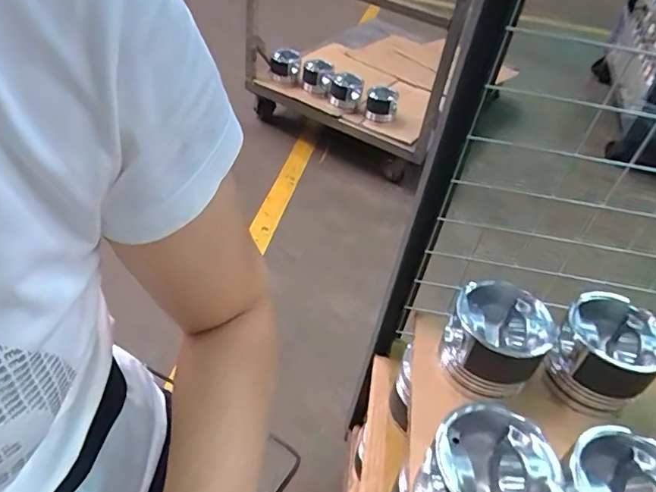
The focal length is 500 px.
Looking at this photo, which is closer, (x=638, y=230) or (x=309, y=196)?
(x=638, y=230)

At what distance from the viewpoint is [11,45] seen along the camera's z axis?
169 mm

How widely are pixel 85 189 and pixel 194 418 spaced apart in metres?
0.18

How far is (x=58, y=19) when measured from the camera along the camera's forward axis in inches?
6.91

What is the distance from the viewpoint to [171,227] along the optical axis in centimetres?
25.9

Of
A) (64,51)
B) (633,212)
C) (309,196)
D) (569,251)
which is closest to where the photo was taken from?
(64,51)

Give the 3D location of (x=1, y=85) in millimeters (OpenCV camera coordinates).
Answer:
(-111, -55, 170)

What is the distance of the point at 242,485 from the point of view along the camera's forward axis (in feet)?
1.01

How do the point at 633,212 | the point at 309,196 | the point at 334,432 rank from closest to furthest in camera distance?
the point at 633,212 < the point at 334,432 < the point at 309,196

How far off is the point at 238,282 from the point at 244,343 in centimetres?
4.3

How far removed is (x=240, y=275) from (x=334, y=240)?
119.0cm

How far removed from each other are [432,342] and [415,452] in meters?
0.14

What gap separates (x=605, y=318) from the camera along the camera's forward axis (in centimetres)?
62.8

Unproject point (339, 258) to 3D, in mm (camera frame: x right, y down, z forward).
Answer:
(33, 37, 1451)

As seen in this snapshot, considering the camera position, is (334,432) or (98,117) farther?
(334,432)

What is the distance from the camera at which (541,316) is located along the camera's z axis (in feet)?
1.90

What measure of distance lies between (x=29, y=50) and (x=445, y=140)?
55.2cm

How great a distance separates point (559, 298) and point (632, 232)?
5.09 inches

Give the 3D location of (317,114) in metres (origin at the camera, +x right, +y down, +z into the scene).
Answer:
(-0.037, -0.451, 1.726)

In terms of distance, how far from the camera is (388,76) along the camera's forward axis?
187.2 cm

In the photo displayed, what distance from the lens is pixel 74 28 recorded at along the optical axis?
0.590ft

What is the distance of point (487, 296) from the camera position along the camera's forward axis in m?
0.63

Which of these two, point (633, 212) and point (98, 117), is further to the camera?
point (633, 212)
